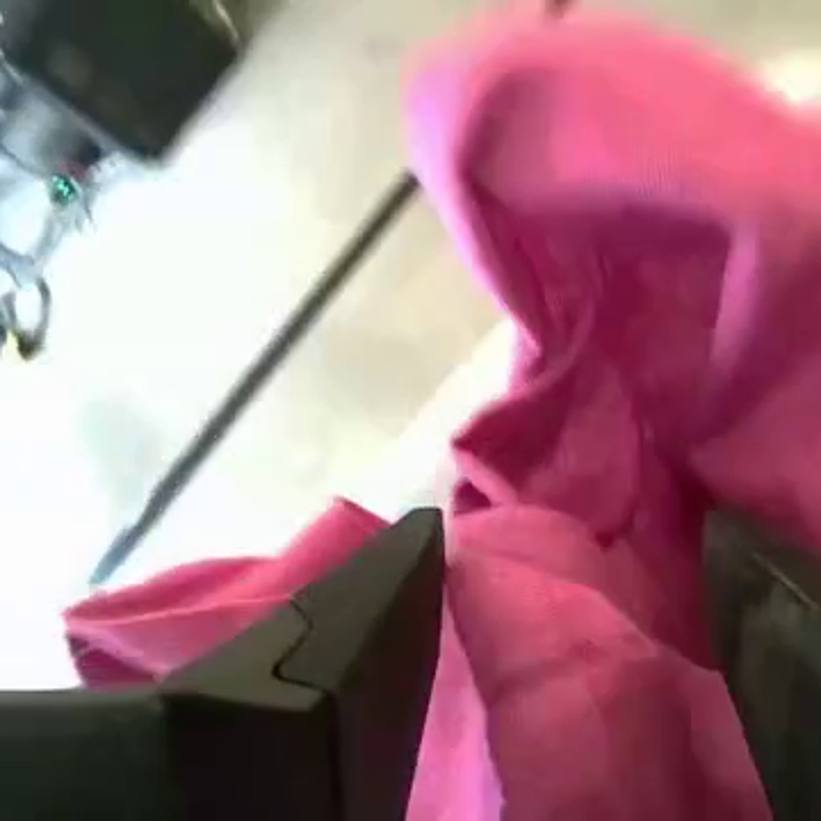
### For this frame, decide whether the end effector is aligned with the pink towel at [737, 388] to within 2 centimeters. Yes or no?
no

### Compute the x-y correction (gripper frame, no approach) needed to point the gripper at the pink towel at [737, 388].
right: 2.4 centimeters / up: 2.1 centimeters

